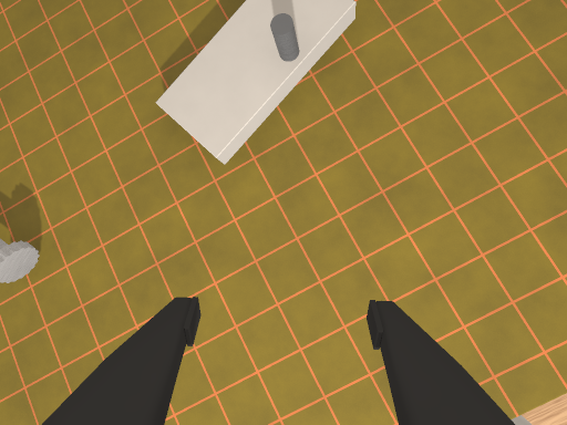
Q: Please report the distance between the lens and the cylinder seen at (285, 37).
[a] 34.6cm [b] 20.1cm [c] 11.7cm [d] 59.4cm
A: [a] 34.6cm
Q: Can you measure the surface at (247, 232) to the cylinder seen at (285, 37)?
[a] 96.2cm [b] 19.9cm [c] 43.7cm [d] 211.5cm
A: [b] 19.9cm
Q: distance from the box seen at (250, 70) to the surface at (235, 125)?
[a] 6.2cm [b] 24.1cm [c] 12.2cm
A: [a] 6.2cm
